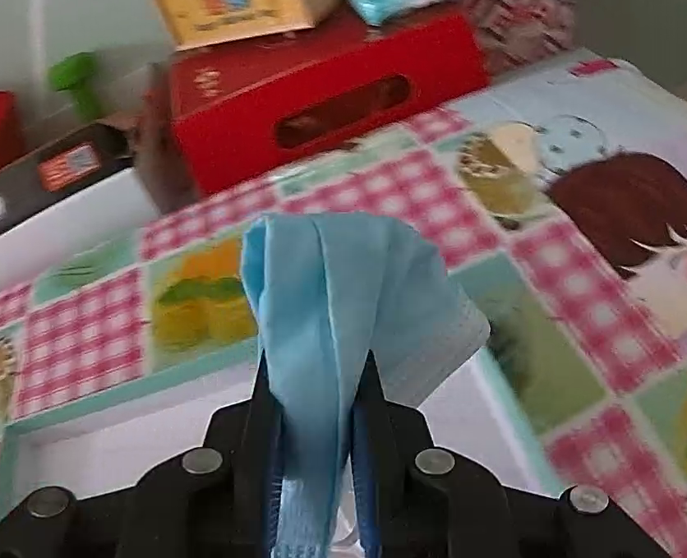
### Is the point at (592,297) more in the foreground than the point at (378,522)?
no

### distance from camera to the point at (498,352)? Answer in a sentence.
Relative to the camera, the point at (498,352) sits at a depth of 26.2 centimetres.

### Compute the depth of the point at (670,143) in camera coordinates. Answer in a sentence.
The distance from the camera to the point at (670,143) comes out to 30.6 centimetres.

### How long would a straight line from the point at (592,297) to the point at (51,246) be? Answer in a sentence.
The real-world distance between the point at (592,297) and the point at (51,246) is approximately 47.9 centimetres.

### How far back from the lens is the point at (368,253)? Answer in a sentence.
The point at (368,253) is at a depth of 12.4 centimetres.

### Which sits further from the lens, the point at (148,400) or the point at (51,246)? Answer in a sentence.
For the point at (51,246) versus the point at (148,400), the deeper object is the point at (51,246).

### Find the distance between the point at (670,143) and the point at (148,400). Answer in a sentence.
The real-world distance between the point at (670,143) and the point at (148,400) is approximately 39.6 centimetres.

